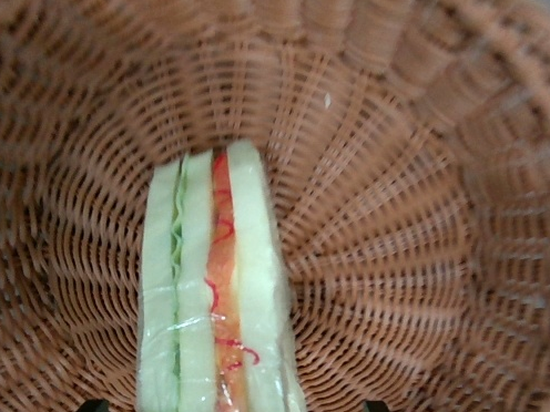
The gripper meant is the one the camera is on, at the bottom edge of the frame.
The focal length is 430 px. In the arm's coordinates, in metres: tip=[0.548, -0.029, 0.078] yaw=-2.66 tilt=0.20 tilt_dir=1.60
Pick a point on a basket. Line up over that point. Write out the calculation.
Basket: at (446, 276)
Spot straight below the gripper: (239, 406)
Error right in the image ~ 0.092 m
Error up in the image ~ 0.031 m
Image right, in the arm's axes = (cos(yaw), sin(yaw)) = (cos(-2.66), sin(-2.66)) = (-0.886, -0.463)
Image up, in the arm's axes = (-sin(yaw), cos(yaw)) = (0.463, -0.886)
Move = error right * image right + error up * image up = 0.092 * (-0.886, -0.463) + 0.031 * (0.463, -0.886) = (-0.067, -0.070) m
New position = tip + move = (0.548, -0.029) + (-0.067, -0.070) = (0.481, -0.099) m
Length of the move = sqrt((-0.067)**2 + (-0.070)**2) = 0.097 m
Lined up to begin with (within 0.02 m)? 0.097 >= 0.02, so no
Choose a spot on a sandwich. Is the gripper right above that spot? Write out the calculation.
Sandwich: at (219, 363)
Spot straight below the gripper: (239, 406)
Error right in the image ~ -0.004 m
Error up in the image ~ 0.028 m
Image right, in the arm's axes = (cos(yaw), sin(yaw)) = (cos(-2.66), sin(-2.66)) = (-0.886, -0.463)
Image up, in the arm's axes = (-sin(yaw), cos(yaw)) = (0.463, -0.886)
Move = error right * image right + error up * image up = -0.004 * (-0.886, -0.463) + 0.028 * (0.463, -0.886) = (0.017, -0.023) m
New position = tip + move = (0.548, -0.029) + (0.017, -0.023) = (0.565, -0.052) m
Length of the move = sqrt(0.017**2 + (-0.023)**2) = 0.029 m
Lined up (within 0.02 m)? 0.029 >= 0.02, so no
